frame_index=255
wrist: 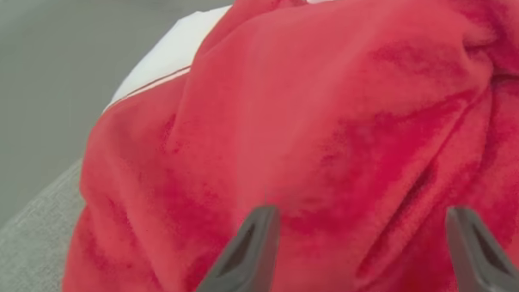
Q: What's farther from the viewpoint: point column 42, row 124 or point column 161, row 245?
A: Point column 42, row 124.
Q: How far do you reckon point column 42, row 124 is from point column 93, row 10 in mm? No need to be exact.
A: About 240 mm, straight-line.
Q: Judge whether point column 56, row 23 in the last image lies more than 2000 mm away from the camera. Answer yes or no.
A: No.
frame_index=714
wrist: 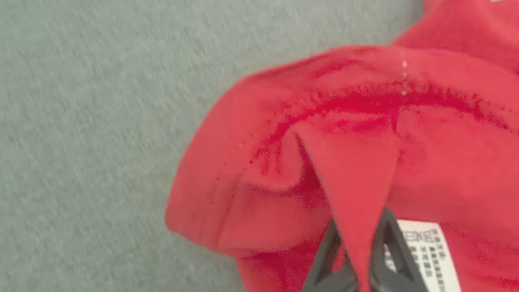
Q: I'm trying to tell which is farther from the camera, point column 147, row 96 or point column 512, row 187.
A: The more distant is point column 147, row 96.
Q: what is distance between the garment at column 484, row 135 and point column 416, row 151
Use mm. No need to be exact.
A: It's about 23 mm.
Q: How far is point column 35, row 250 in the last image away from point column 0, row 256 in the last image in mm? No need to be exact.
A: Close to 12 mm.
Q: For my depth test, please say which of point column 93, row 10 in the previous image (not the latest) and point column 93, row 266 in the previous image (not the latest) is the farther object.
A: Point column 93, row 10 in the previous image (not the latest), I'd say.
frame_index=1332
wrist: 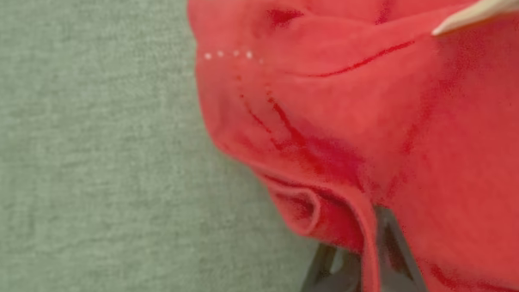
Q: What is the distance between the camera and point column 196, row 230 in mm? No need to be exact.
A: Close to 105 mm.
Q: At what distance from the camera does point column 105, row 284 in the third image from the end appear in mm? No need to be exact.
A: Around 155 mm.
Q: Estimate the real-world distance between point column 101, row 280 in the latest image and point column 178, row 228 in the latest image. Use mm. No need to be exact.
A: Looks like 21 mm.
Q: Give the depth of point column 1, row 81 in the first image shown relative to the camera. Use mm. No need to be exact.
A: Close to 724 mm.
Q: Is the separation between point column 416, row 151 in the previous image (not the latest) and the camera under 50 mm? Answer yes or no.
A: No.
